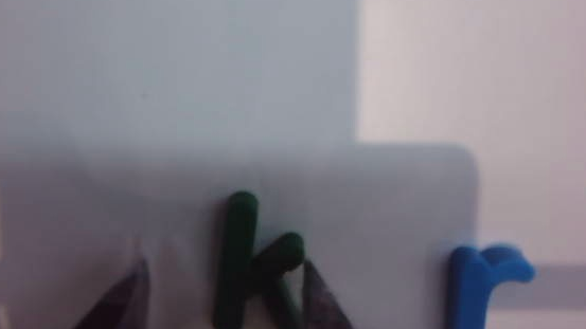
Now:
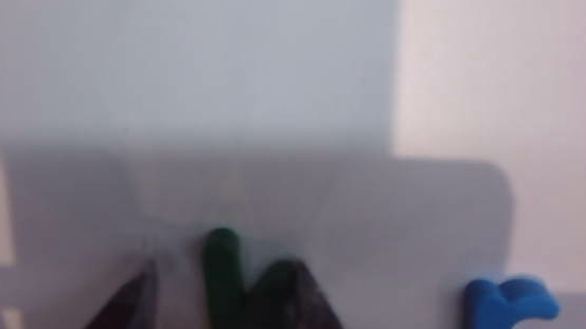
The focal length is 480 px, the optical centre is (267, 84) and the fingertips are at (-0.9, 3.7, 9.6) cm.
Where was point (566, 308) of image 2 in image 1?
[540, 274]
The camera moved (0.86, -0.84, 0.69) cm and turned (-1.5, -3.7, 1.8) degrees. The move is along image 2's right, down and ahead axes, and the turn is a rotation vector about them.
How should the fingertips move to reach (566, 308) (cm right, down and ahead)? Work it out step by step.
In image 1: (540, 274)
Lens distortion: small
Corrected for the turn = (540, 274) rotated by (1.5, 3.7, -1.8) degrees = (586, 258)
Shift in y = 258 - 308 = -50 px
Pixels from centre = 258 - 84 = 174 px
Depth = (focal length × move down - pixels from centre × move ahead) / shift = (480 × (-0.84) - 174 × 0.69) / (-50) = (-403.2 - 120.06) / (-50) = -523.26 / (-50) = 10.5 cm
Right of the camera = (x - centre x) × depth / focal length = (566 - 267) × 10.5 / 480 = 6.5 cm
Down from the camera = (y - centre y) × depth / focal length = (308 - 84) × 10.5 / 480 = 4.9 cm
Offset = (right, down, depth) - fingertips = (6.5, 4.9, 10.5) - (-0.9, 3.7, 9.6) = (7.4, 1.2, 0.9) cm
Would the fingertips close on that exact spot? no
